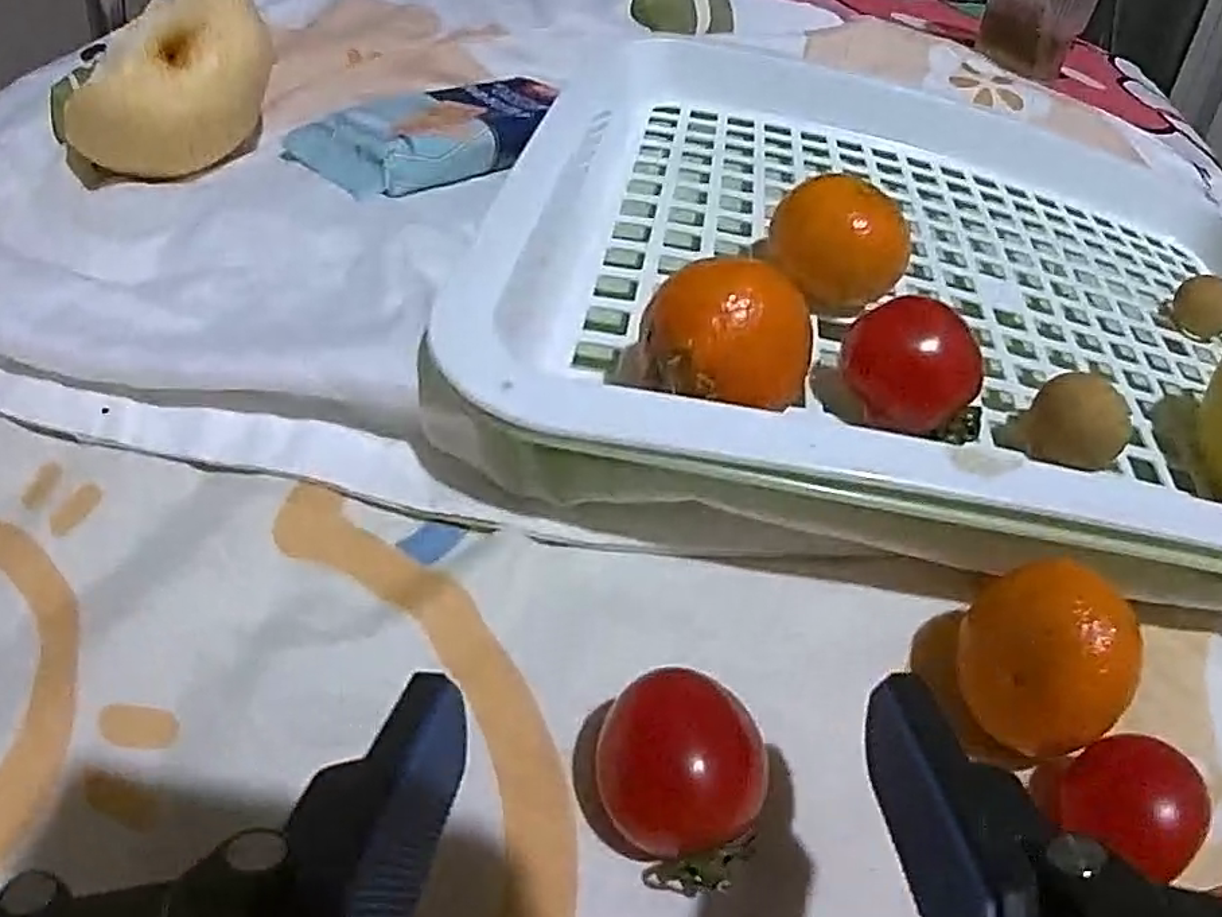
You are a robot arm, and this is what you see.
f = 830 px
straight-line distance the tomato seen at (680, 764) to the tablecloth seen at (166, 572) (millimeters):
115
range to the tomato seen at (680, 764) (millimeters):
123
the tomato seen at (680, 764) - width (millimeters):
28
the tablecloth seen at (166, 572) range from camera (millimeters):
153
